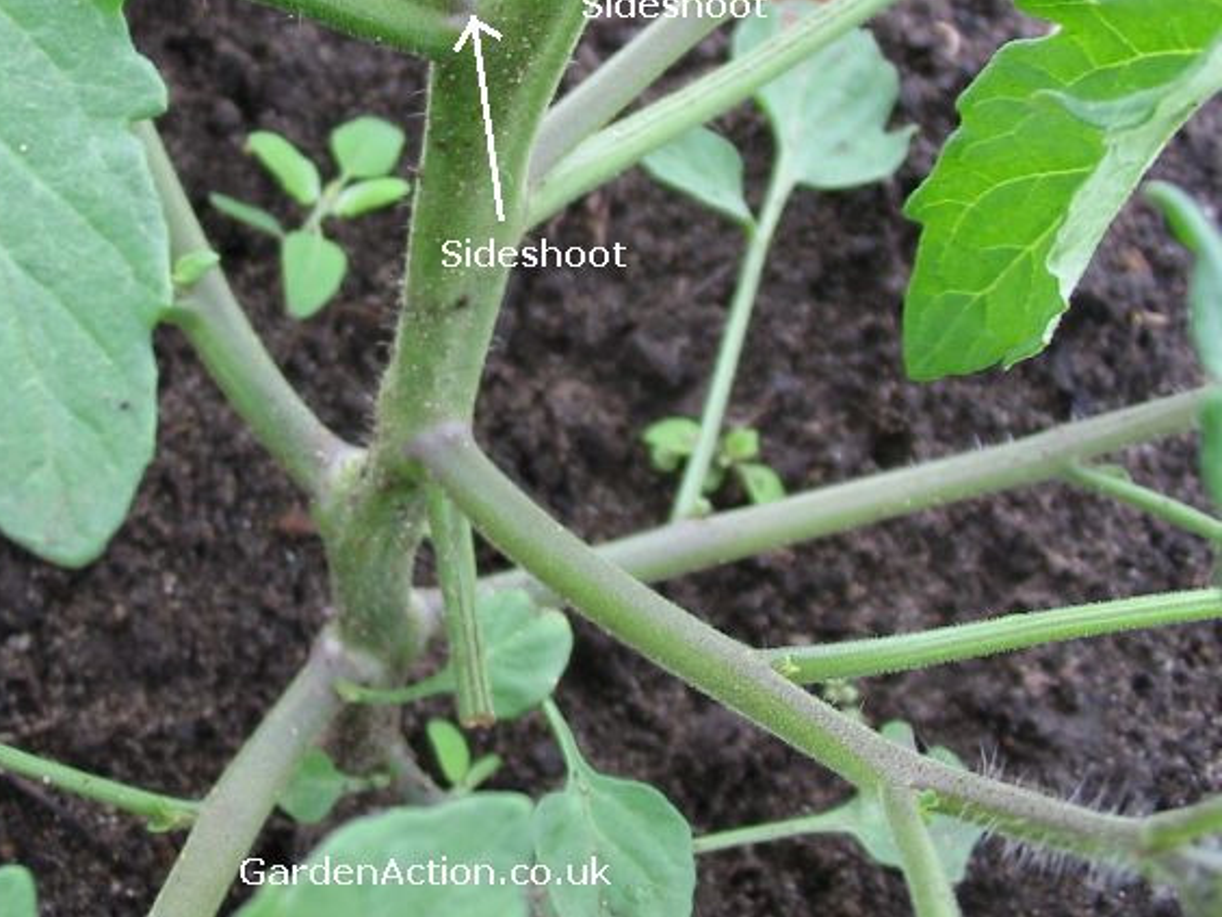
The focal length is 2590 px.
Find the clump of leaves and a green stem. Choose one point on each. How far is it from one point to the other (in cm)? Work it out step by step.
Clump of leaves: pixel (321, 202), depth: about 41.2 cm
Green stem: pixel (746, 666), depth: about 29.6 cm
Difference across the image: about 7.6 cm
Depth difference = 41.2 - 29.6 = 11.6 cm
Straight-line distance = sqrt(difference across the image^2 + depth difference^2) = sqrt(7.6^2 + 11.6^2) = 13.9 cm
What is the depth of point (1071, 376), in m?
0.453
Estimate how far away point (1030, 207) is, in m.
0.301
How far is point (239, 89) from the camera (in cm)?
45.0
